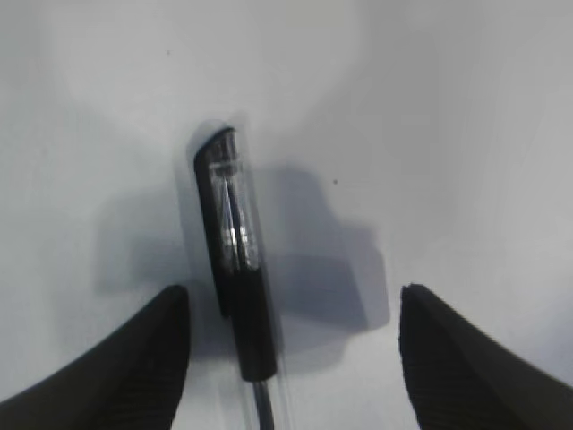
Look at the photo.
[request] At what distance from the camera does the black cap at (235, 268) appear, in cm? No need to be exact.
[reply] 12 cm
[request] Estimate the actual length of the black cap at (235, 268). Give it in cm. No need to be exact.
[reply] 7 cm
